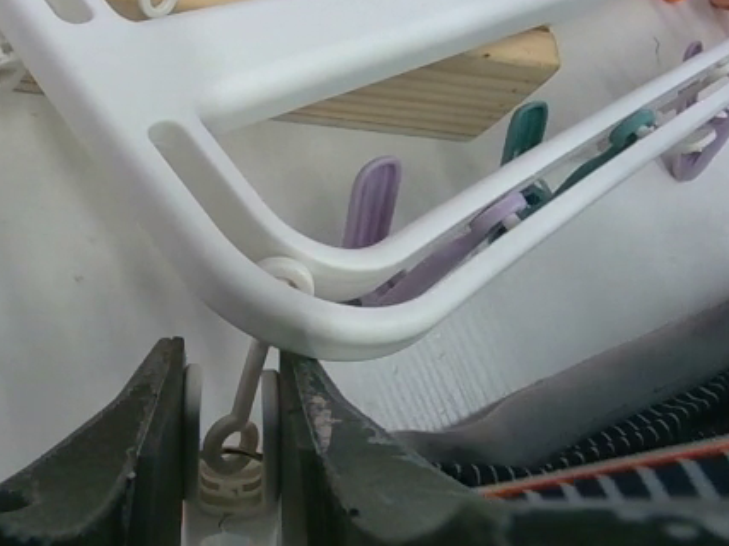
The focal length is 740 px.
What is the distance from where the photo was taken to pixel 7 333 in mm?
200

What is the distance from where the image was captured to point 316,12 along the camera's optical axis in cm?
16.9

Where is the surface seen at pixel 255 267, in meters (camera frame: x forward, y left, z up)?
(0.121, 0.018, 0.001)

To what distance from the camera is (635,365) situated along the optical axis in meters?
0.292

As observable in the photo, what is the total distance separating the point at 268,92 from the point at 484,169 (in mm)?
167

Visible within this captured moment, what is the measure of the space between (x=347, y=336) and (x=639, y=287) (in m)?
0.228

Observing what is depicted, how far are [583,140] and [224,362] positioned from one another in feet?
0.394

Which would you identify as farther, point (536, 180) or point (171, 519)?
point (536, 180)

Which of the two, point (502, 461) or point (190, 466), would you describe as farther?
point (502, 461)

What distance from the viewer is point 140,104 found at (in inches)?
5.03

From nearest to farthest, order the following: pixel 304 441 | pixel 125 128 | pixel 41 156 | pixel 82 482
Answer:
pixel 82 482, pixel 304 441, pixel 125 128, pixel 41 156

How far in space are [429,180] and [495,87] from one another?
1.64 inches

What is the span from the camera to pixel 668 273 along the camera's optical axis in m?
0.331

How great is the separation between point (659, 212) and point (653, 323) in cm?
5.4

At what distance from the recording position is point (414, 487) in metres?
0.079

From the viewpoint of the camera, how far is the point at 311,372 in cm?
12.1

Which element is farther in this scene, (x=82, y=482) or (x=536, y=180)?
(x=536, y=180)

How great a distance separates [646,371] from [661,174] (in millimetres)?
103

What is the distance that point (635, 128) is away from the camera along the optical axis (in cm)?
20.3

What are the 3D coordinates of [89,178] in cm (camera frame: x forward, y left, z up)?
(22.8, 8.9, 3.1)

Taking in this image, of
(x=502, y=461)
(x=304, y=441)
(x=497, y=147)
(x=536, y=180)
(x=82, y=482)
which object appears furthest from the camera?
(x=497, y=147)

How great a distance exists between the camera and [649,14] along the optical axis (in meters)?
0.393

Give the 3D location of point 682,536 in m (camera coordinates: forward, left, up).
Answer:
(0.036, -0.014, -0.012)
